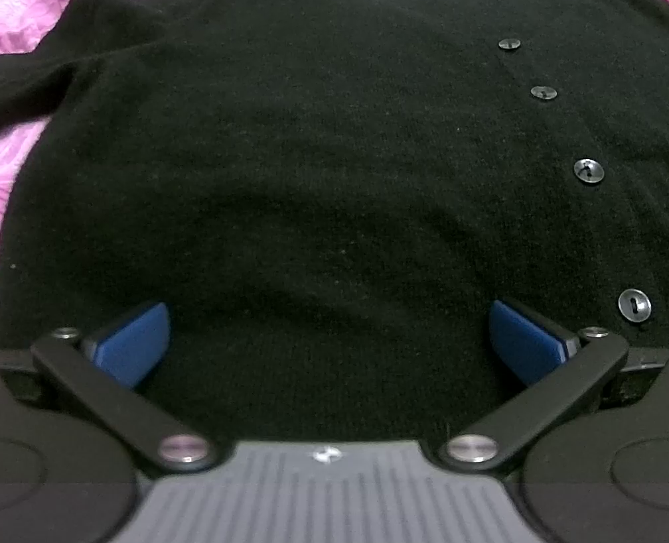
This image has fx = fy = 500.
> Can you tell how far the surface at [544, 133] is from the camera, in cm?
18.1 cm.
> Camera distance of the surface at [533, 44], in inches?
9.3 in.
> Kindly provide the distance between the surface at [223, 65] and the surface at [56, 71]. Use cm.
8.5 cm.
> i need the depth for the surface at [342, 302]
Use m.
0.142 m.
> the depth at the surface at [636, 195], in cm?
15.7 cm.
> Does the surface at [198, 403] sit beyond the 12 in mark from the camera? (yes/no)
No.
